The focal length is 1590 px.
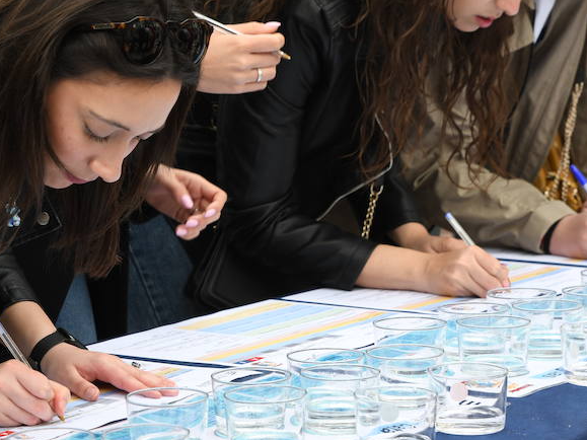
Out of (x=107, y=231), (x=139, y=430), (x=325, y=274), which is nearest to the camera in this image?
(x=139, y=430)

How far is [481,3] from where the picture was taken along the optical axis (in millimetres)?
3234

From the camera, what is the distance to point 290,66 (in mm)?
3252

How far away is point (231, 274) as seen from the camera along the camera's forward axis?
11.3 feet

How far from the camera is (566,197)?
3.99m

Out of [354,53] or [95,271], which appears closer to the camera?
[95,271]

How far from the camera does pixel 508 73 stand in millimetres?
3882

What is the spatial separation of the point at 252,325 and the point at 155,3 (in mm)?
708

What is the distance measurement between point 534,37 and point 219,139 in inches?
37.3

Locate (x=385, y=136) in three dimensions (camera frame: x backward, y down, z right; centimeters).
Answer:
(-333, -17, 19)

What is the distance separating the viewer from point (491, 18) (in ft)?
10.8

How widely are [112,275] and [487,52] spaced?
0.95 metres

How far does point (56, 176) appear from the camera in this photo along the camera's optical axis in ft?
7.59

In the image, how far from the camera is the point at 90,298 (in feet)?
11.1

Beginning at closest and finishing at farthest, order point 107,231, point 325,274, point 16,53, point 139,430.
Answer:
point 139,430 < point 16,53 < point 107,231 < point 325,274

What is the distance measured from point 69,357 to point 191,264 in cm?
134

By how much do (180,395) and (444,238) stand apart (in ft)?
4.87

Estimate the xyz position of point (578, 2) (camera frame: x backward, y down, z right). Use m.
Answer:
(-3.91, -0.52, 0.68)

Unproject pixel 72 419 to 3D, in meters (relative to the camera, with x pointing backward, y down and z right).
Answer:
(-2.15, 0.27, -0.30)

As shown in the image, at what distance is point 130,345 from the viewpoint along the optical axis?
8.61 feet

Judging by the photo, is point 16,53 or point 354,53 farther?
point 354,53

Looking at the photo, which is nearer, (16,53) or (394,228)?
(16,53)

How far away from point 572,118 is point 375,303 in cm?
119
